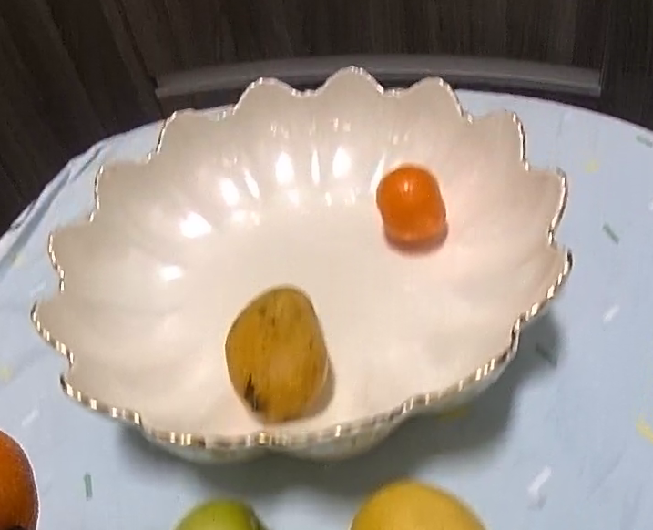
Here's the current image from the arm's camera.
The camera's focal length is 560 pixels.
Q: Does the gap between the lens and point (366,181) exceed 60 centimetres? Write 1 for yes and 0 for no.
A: 0
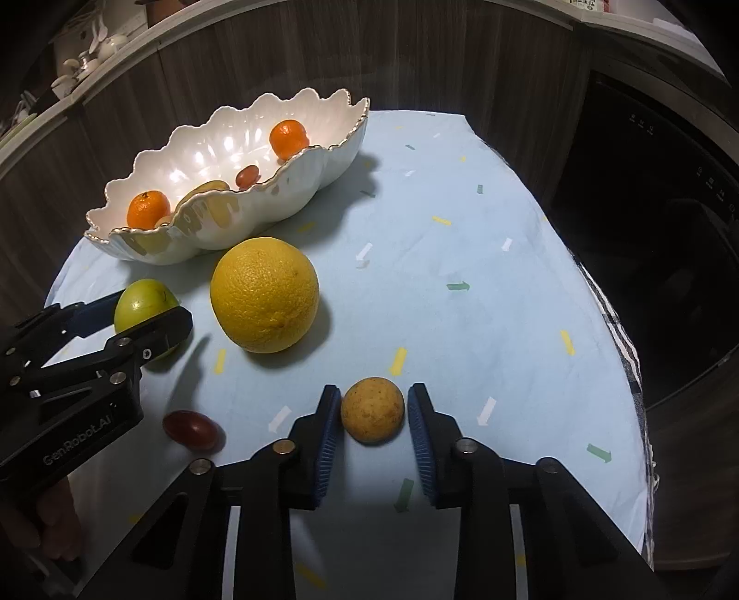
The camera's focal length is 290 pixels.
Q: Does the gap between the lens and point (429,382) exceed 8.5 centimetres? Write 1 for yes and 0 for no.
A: 1
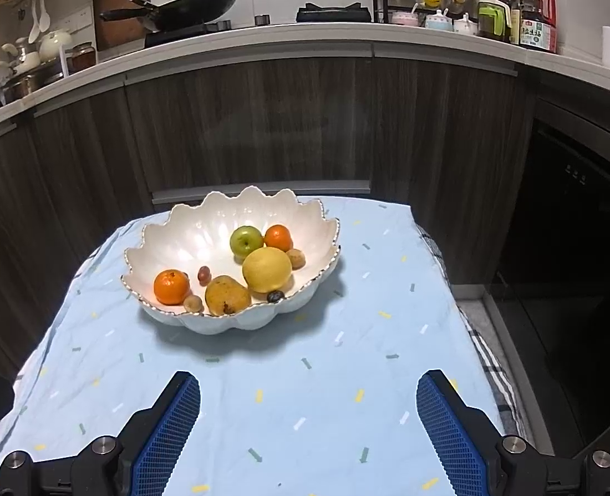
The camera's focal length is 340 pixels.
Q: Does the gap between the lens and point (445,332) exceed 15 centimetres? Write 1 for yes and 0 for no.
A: 1
